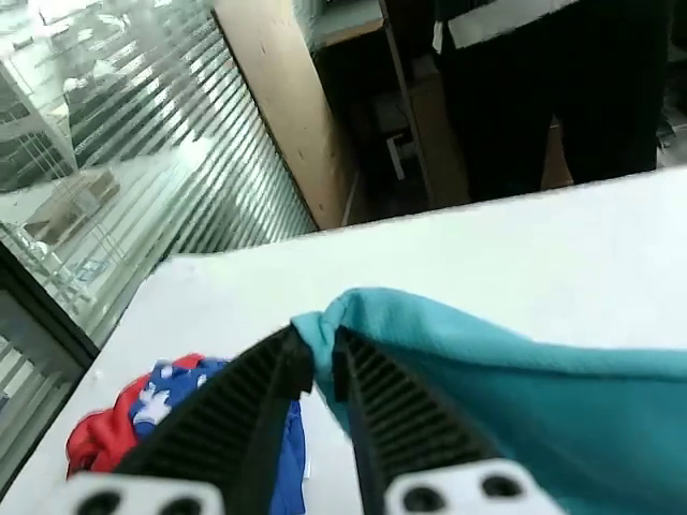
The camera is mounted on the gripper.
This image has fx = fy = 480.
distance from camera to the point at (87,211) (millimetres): 859
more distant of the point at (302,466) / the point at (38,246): point at (38,246)
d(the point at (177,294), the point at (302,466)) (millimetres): 340
